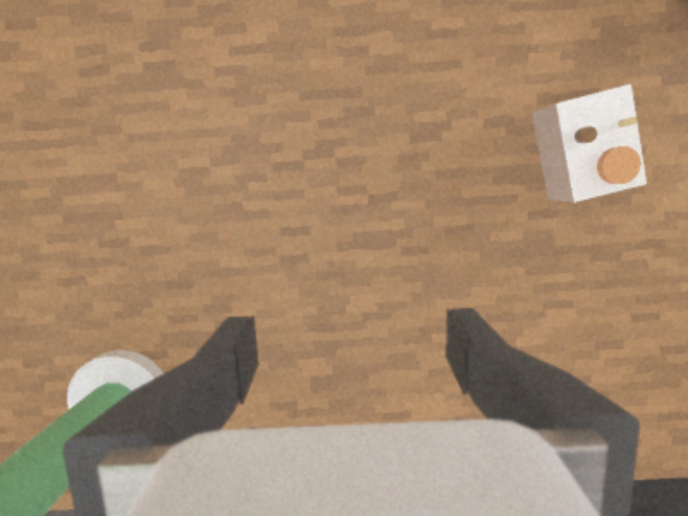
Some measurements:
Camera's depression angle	80 degrees
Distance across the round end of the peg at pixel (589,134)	12 mm
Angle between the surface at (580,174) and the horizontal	1 degree
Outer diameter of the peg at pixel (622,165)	28 mm
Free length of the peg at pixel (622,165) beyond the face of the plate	10 mm
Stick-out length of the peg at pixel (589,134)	11 mm
